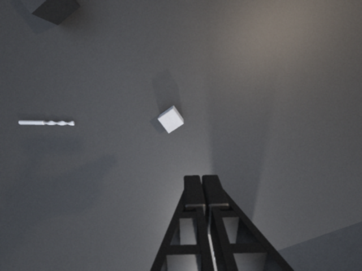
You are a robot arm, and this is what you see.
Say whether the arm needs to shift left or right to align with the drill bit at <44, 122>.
left
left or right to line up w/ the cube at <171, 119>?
left
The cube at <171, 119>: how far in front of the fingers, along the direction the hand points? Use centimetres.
15.9
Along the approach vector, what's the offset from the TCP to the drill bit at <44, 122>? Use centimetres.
18.0
